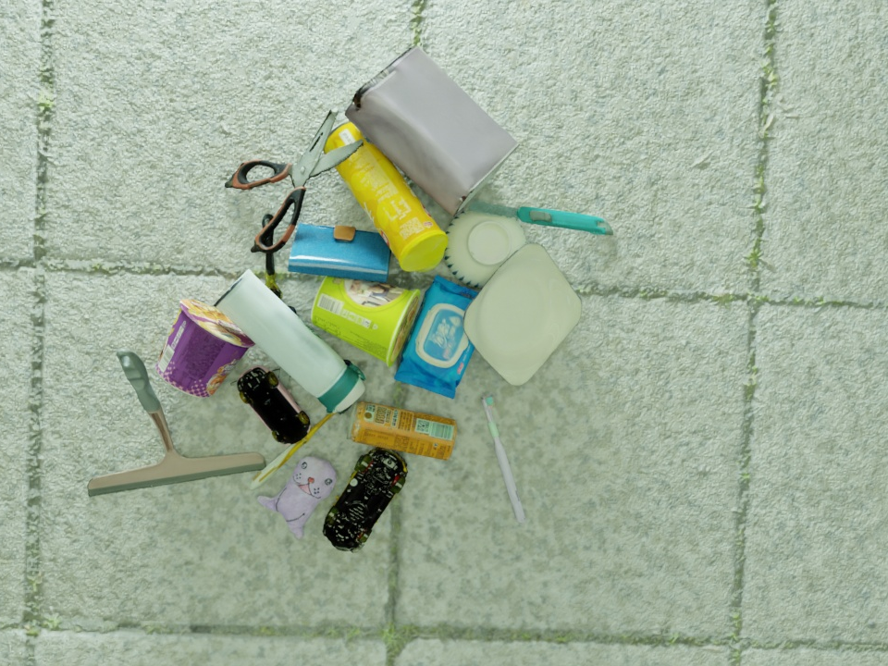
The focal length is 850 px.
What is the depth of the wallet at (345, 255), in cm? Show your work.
Edge pixels: (291, 246), (390, 257)
Real size parallel to the image plane ≈ 13.4 cm
Apparent size = sqrt((390 - 291)^2 + (257 - 246)^2) = 100 px
Depth = focal length * real size / apparent size = 850 * 13.4 / 100 = 113.9 cm
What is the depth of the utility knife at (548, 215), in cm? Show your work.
Edge pixels: (467, 204), (611, 227)
Real size parallel to the image plane ≈ 19.9 cm
Apparent size = sqrt((611 - 467)^2 + (227 - 204)^2) = 146 px
Depth = focal length * real size / apparent size = 850 * 19.9 / 146 = 115.9 cm
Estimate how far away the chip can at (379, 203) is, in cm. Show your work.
Edge pixels: (340, 124), (436, 266)
Real size parallel to the image plane ≈ 22.4 cm
Apparent size = sqrt((436 - 340)^2 + (266 - 124)^2) = 171 px
Depth = focal length * real size / apparent size = 850 * 22.4 / 171 = 111.3 cm
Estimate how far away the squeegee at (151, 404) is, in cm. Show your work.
Edge pixels: (117, 352), (263, 467)
Real size parallel to the image plane ≈ 24.3 cm
Apparent size = sqrt((263 - 117)^2 + (467 - 352)^2) = 186 px
Depth = focal length * real size / apparent size = 850 * 24.3 / 186 = 111.0 cm
